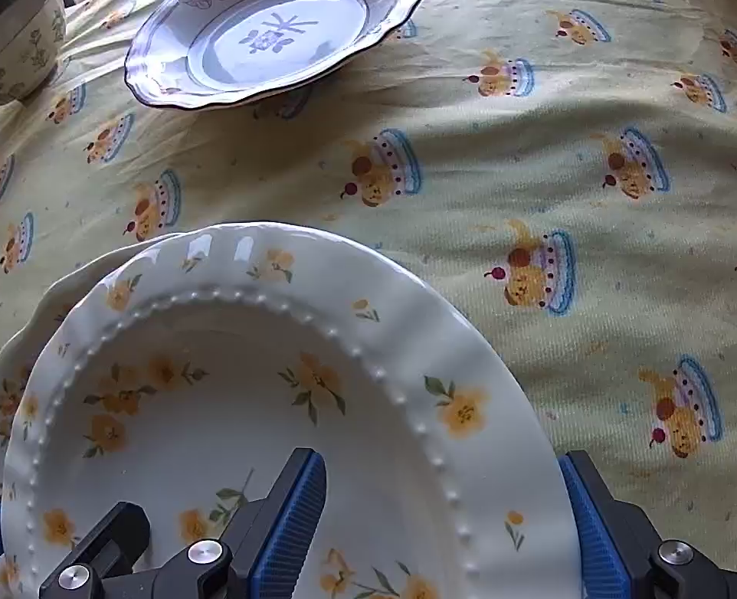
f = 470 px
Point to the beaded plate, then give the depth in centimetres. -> (258, 415), 13.5 cm
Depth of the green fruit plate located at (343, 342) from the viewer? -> Not in frame.
